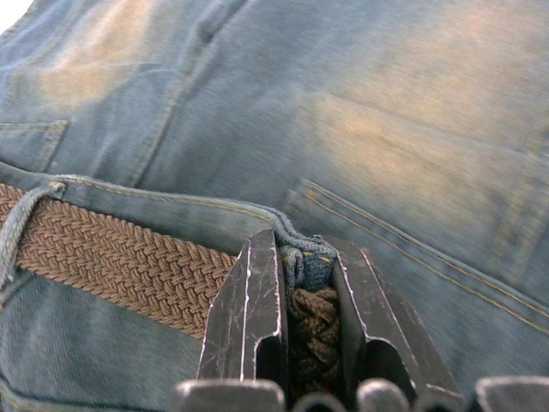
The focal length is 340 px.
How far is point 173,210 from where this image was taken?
5.09 inches

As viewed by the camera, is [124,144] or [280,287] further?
[124,144]

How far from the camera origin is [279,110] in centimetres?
18.0

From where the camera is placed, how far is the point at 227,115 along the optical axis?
18.7 centimetres

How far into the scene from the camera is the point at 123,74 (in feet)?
0.773

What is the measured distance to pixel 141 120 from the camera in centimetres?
20.4

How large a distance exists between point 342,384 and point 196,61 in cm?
20.9

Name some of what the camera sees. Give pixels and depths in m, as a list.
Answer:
- belt (312, 330): 0.073 m

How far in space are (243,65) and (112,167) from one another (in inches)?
3.86

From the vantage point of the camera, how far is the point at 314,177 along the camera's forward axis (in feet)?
0.505

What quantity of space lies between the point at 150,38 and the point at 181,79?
67 millimetres

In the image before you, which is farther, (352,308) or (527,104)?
(527,104)

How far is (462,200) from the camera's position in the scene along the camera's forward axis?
0.134 m

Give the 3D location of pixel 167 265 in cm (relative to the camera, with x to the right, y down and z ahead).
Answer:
(-3.5, 1.9, 10.9)

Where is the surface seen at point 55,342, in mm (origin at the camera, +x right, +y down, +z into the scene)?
(-80, 50, 121)

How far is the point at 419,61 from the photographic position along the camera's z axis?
175 mm

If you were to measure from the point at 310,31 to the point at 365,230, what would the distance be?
0.443 feet

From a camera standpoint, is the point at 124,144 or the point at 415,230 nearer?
the point at 415,230
